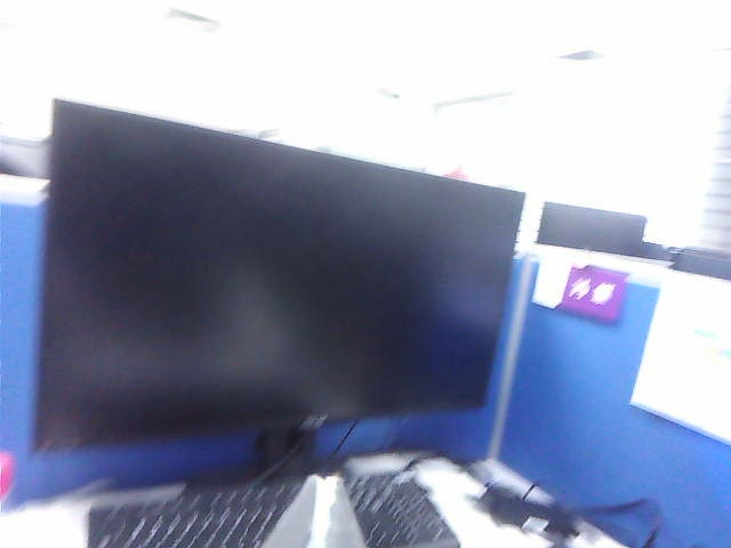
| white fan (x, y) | Not in frame. |
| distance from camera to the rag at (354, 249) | Not visible. |
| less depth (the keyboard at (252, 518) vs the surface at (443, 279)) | The keyboard at (252, 518). |
